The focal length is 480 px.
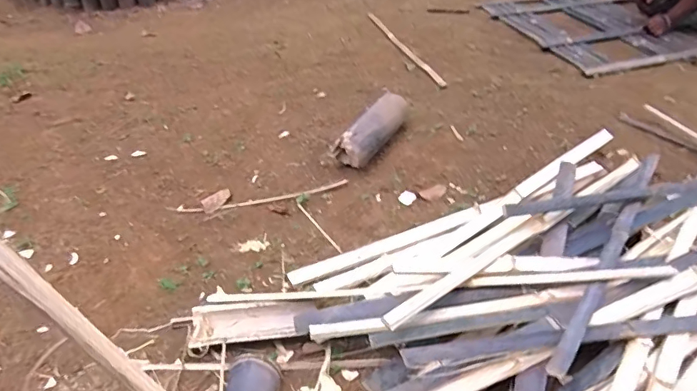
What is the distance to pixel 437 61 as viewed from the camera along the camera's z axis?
1888mm

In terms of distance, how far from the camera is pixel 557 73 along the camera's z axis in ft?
6.296

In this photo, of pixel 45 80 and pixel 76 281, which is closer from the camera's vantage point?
pixel 76 281

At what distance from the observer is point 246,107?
5.481 ft

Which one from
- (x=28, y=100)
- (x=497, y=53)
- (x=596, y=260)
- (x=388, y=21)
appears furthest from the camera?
(x=388, y=21)

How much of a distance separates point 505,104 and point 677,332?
99.7 cm

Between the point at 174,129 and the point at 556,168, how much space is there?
117.7 cm

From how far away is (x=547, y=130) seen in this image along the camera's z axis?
5.098 ft

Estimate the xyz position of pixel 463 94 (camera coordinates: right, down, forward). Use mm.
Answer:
(406, -356, 1686)

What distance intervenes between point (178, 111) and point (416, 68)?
35.38 inches

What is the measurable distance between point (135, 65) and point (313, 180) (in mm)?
1085

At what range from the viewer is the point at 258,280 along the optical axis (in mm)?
1065

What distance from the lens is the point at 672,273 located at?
0.872 m

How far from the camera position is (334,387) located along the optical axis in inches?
33.71

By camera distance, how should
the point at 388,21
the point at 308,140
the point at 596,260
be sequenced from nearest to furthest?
the point at 596,260, the point at 308,140, the point at 388,21

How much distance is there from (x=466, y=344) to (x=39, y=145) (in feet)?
4.600

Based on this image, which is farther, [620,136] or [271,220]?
[620,136]

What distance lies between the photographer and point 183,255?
112.7 cm

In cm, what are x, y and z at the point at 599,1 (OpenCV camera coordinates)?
(128.6, -99.7, 245.0)

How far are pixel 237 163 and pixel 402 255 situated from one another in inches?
24.18

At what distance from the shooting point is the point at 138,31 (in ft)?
7.557

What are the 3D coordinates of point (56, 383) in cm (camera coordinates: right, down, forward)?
(-52.9, 34.0, 86.5)
